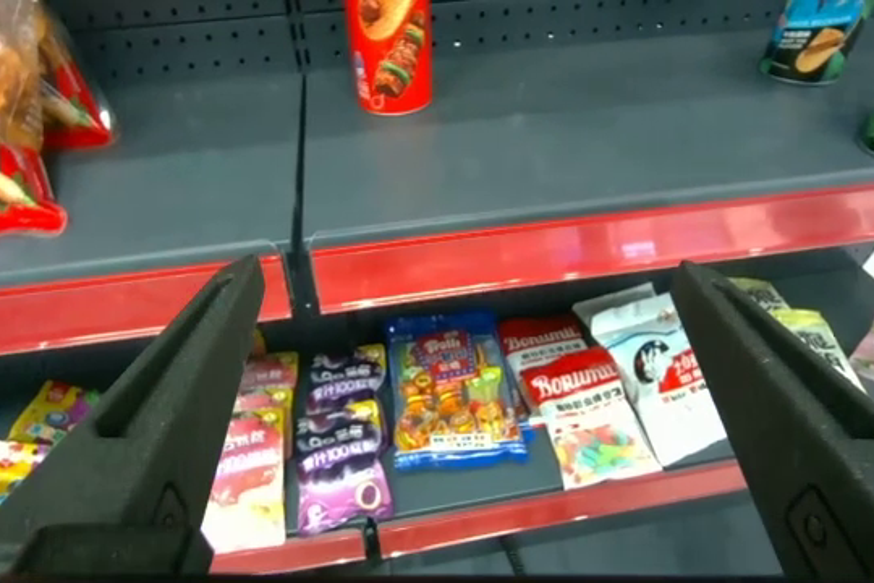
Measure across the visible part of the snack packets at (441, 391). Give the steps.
Actual size ≈ 15.4 cm
Endpoints: (394, 394), (512, 387)
Size in the image = √((512 - 394)² + (394 - 387)²) = 118 px
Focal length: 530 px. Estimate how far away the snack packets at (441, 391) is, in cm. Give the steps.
Distance from the camera = focal length × actual size / size in the image = 530 × 15.4 / 118 = 69.2 cm
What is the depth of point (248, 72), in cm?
52.4
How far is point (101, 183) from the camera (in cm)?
38.8
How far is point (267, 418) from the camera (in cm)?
66.4
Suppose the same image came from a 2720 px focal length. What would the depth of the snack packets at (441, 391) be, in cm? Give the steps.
Distance from the camera = focal length × actual size / size in the image = 2720 × 15.4 / 118 = 355.0 cm
